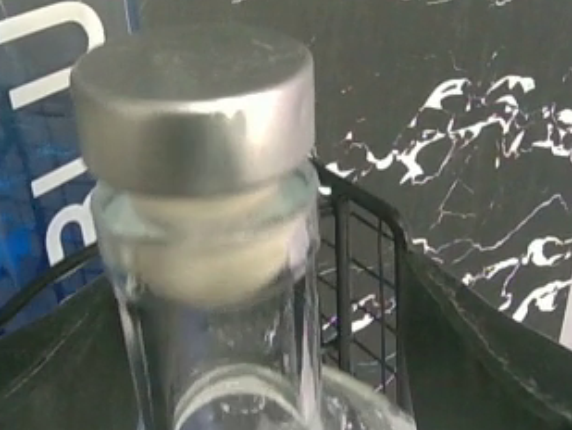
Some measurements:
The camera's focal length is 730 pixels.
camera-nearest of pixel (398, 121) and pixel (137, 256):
Pixel (137, 256)
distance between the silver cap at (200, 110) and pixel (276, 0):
0.21 meters
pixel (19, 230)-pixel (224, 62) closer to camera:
Pixel (224, 62)
